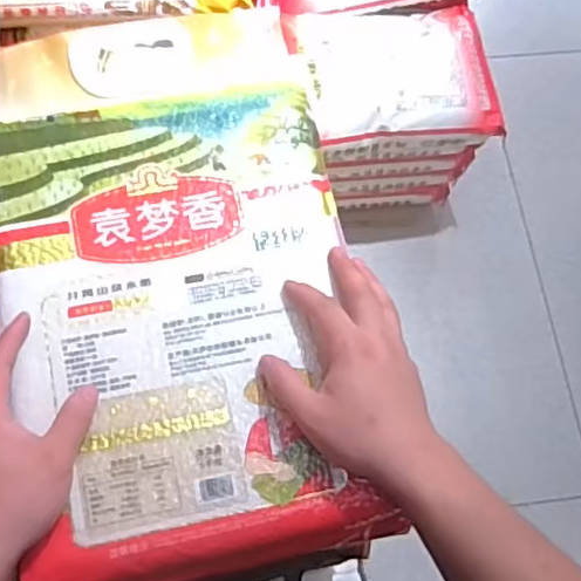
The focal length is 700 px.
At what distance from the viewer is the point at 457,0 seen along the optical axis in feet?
5.000

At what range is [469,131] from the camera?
1447mm

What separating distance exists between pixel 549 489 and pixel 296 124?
4.458 ft

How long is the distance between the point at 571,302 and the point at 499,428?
1.262 feet

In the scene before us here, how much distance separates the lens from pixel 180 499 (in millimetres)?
475

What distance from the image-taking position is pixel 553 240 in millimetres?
1855

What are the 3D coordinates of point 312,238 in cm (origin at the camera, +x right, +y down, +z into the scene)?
(1.7, -4.0, 54.8)

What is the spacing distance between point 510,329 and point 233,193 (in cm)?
135.4

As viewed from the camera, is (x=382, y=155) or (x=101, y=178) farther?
(x=382, y=155)

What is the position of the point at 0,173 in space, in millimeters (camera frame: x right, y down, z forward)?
(-224, -90, 538)

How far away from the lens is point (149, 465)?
48.0cm

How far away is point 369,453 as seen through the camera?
45.1 cm

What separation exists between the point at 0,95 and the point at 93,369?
10.53 inches

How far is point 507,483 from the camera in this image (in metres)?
1.632

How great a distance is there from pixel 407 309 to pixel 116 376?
133.2 centimetres

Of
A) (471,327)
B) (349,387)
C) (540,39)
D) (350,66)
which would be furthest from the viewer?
(540,39)

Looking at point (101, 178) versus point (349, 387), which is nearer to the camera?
point (349, 387)

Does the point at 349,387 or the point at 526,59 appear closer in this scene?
the point at 349,387

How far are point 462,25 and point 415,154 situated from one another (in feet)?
0.906

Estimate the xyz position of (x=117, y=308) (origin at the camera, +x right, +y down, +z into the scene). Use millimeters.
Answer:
(-127, 13, 512)

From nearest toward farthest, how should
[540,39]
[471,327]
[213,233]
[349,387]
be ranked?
[349,387] → [213,233] → [471,327] → [540,39]

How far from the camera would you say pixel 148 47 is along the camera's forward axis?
600mm

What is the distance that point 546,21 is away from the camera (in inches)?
90.66
